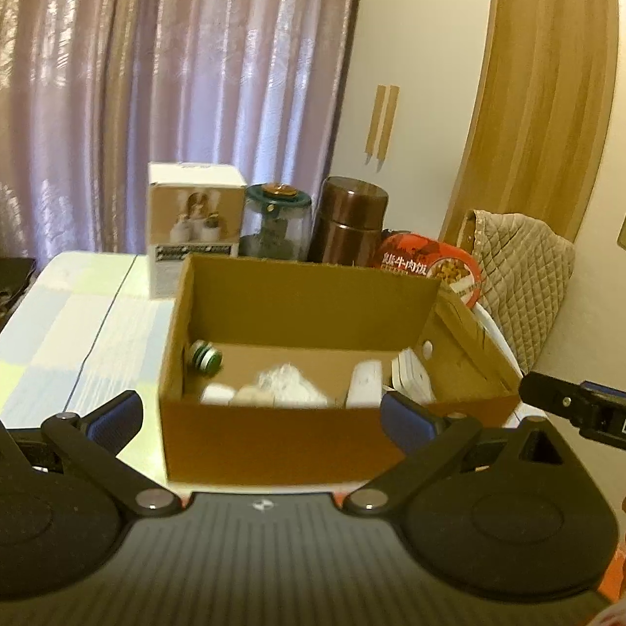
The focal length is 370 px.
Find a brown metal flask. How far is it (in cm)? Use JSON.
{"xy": [351, 206], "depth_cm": 52.6}
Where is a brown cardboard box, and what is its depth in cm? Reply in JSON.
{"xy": [316, 317], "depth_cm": 46.0}
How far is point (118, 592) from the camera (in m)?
0.036
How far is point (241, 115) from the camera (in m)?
1.230
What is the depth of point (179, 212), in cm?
47.2
